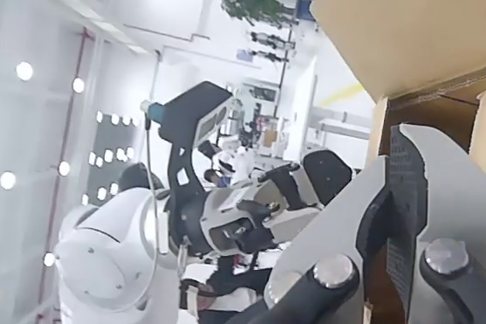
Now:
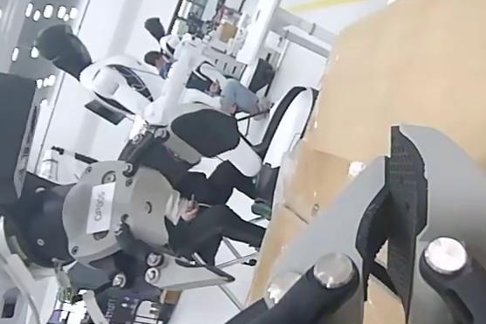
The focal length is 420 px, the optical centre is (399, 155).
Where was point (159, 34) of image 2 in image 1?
[210, 153]
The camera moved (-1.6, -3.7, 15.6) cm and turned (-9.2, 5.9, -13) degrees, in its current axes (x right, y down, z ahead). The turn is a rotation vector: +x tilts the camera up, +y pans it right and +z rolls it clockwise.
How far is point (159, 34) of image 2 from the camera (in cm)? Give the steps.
Match in image 1: (210, 153)
Lens distortion: small
Corrected for the turn = (210, 153) rotated by (9.2, -5.9, 13) degrees = (164, 32)
Parallax in x = 164 − 159 = 5 px, too small to triangulate
Estimated depth ≈ 414.4 cm
